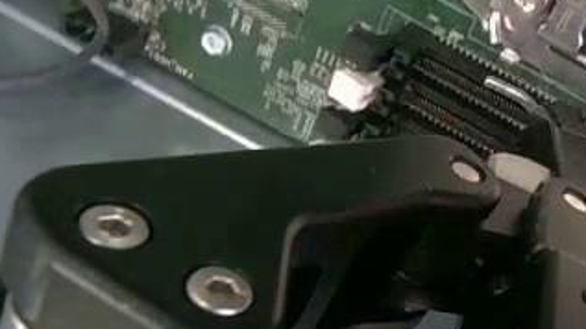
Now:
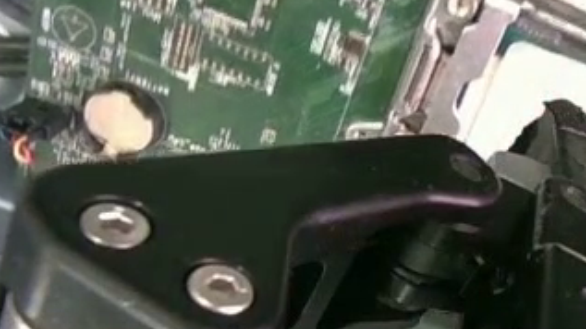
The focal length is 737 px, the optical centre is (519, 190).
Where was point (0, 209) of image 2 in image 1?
[39, 35]
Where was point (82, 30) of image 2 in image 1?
out of view
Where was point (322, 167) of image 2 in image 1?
on the gripper
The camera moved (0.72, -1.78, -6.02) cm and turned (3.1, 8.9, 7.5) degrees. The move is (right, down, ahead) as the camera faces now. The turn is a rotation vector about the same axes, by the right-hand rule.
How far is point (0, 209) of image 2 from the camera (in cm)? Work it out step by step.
In image 1: (39, 35)
Lens distortion: too large to triangulate
Depth ≈ 22.3 cm
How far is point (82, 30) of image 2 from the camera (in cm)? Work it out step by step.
In image 1: out of view, so can't triangulate
Depth ≈ 20.4 cm
